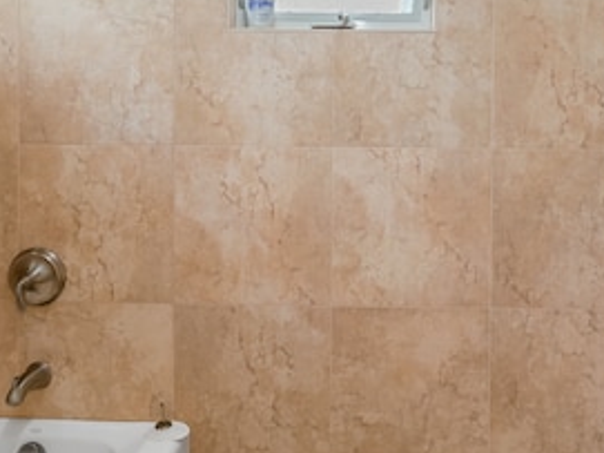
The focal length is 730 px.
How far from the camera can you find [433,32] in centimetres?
192

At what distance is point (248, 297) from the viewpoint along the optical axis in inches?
81.2

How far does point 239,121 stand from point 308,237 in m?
0.37

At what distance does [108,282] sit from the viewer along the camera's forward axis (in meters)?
2.09

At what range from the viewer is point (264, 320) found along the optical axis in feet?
6.77

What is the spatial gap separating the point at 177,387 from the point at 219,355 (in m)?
0.15

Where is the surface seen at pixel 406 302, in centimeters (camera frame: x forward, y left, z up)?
(202, -29, -20)

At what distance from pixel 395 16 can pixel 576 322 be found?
1007 mm

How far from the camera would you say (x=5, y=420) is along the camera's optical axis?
2.18 meters

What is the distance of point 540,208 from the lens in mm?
1965

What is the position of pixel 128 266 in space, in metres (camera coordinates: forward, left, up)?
(2.09, 0.48, -0.10)

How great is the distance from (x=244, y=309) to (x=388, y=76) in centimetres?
75

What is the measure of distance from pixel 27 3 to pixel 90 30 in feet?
0.63

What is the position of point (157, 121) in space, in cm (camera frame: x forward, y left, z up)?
(203, 40, 29)

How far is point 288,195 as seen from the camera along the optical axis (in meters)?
2.02

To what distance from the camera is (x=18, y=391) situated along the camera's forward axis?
2.07m

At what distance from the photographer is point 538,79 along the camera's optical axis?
192 cm

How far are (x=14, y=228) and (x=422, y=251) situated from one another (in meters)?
1.13
